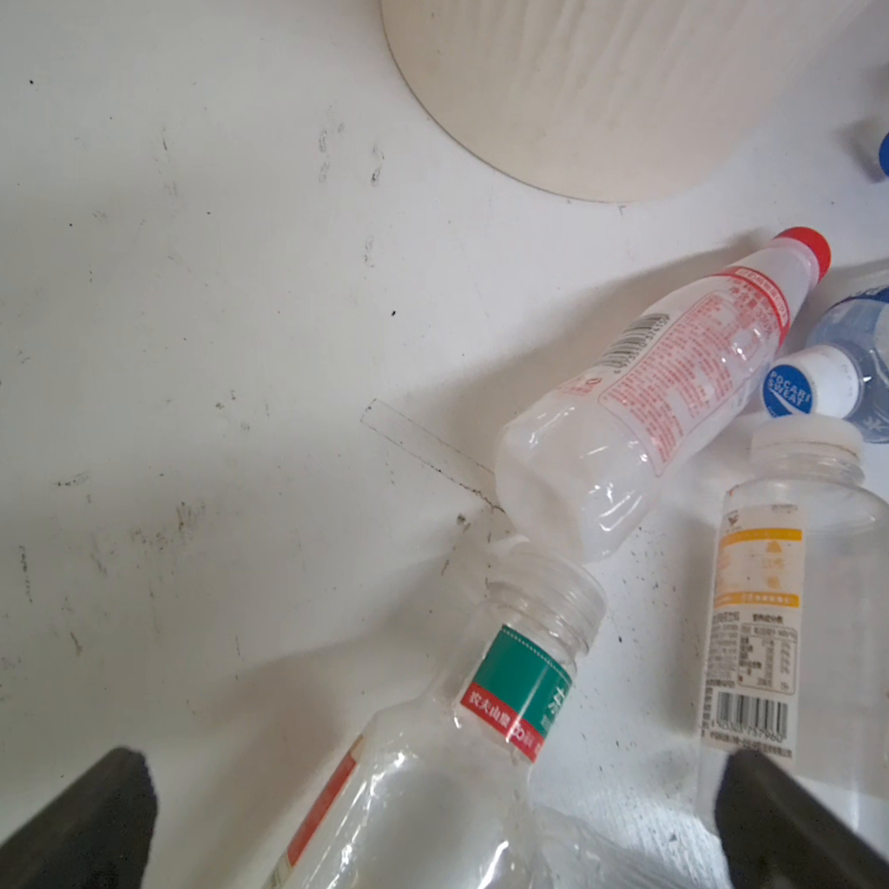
> hey, quick one: which side does the white jar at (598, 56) need to scoot toward to be centred horizontally in the picture?
A. right
B. left
B
> Quick check: is the green-and-red label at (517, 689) left or right of the hand in the frame?
A. right
B. left
A
> In this photo, which way must the green-and-red label travel vertically to reach the white jar: up or down?
A. down
B. up
B
